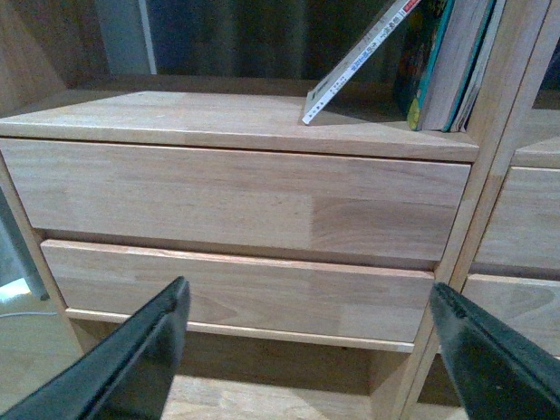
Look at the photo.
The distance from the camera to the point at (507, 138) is 366mm.
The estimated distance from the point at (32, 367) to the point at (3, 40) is 838mm.
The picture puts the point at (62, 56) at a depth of 543mm.
